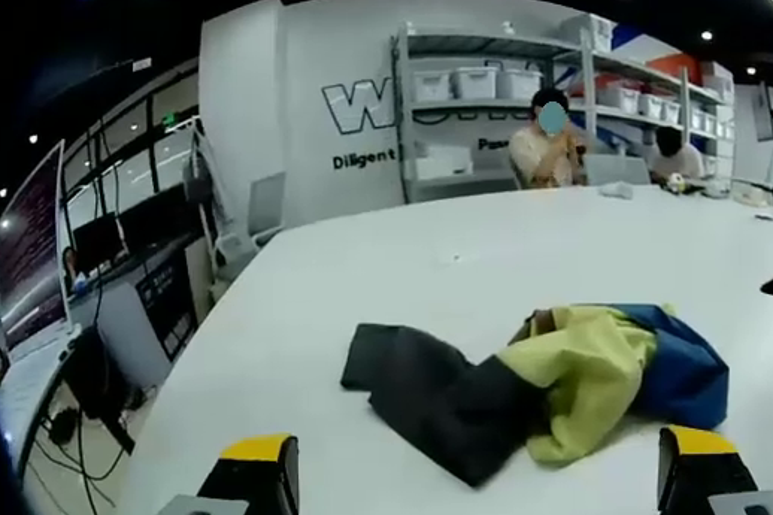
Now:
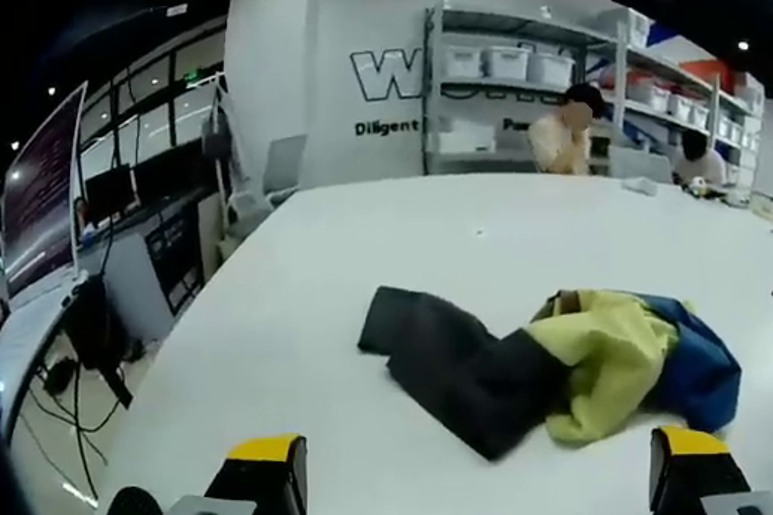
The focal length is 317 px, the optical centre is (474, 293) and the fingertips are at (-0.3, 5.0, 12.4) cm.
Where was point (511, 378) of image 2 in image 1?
[486, 406]
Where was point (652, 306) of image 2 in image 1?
[629, 315]
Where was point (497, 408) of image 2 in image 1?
[475, 435]
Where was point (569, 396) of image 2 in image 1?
[548, 417]
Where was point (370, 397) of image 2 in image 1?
[354, 432]
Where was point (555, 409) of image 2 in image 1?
[536, 431]
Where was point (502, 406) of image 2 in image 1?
[480, 434]
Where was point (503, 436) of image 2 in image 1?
[484, 462]
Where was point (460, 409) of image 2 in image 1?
[440, 440]
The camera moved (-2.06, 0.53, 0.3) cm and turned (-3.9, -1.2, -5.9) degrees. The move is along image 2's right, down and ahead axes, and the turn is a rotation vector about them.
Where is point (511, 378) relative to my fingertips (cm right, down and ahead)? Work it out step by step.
In image 1: (486, 406)
Lens distortion: small
Without the rotation = (486, 406) rotated by (3.9, 1.2, 5.9) degrees = (482, 383)
Shift in x = 482 - 511 = -29 px
Pixels from centre = 482 - 474 = 8 px
Depth = (focal length × move right - pixels from centre × move ahead) / shift = (317 × (-2.06) - 8 × 0.3) / (-29) = (-653.02 - 2.4) / (-29) = -655.42 / (-29) = 22.6 cm
Right of the camera ≈ 2.7 cm
Down from the camera ≈ 6.2 cm
Offset = (right, down, depth) - fingertips = (2.7, 6.2, 22.6) - (-0.3, 5.0, 12.4) = (3.0, 1.2, 10.2) cm
Between the fingers? no
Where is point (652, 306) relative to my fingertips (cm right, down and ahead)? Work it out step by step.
In image 1: (629, 315)
Lens distortion: too large to triangulate
Estimated depth ≈ 26.9 cm
Right of the camera ≈ 17.1 cm
Down from the camera ≈ 1.2 cm
Offset = (right, down, depth) - fingertips = (17.1, 1.2, 26.9) - (-0.3, 5.0, 12.4) = (17.4, -3.8, 14.5) cm
Between the fingers? no
